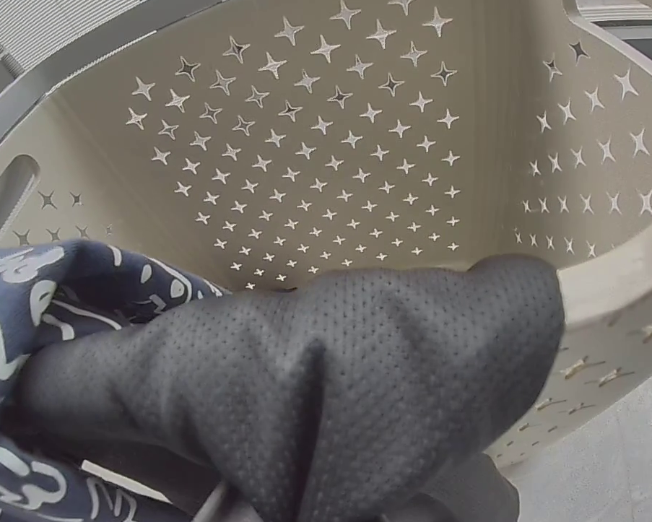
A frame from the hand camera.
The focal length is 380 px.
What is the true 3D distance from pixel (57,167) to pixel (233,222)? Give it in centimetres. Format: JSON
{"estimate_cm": 17.2}

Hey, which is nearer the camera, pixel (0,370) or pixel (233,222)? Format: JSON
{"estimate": "pixel (0,370)"}

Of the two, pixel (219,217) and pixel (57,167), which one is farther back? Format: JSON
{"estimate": "pixel (219,217)"}

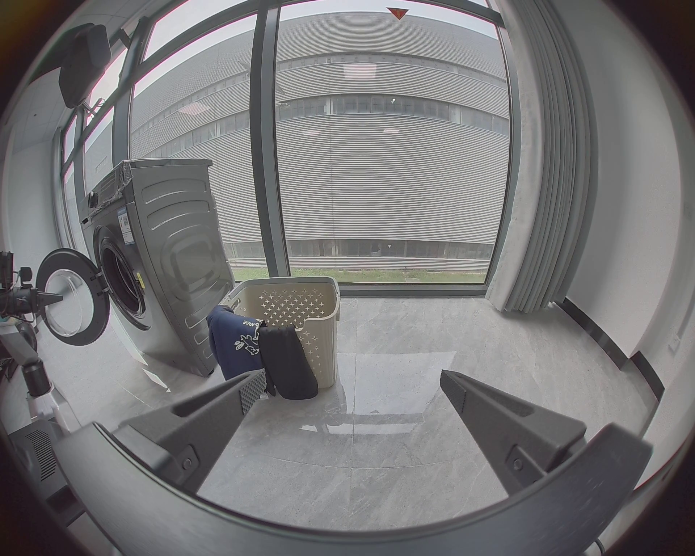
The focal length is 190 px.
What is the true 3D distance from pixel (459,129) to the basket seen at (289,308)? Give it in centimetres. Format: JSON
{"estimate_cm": 131.3}

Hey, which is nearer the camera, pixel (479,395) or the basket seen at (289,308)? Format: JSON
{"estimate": "pixel (479,395)"}

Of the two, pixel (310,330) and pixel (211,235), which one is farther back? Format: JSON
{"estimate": "pixel (211,235)"}

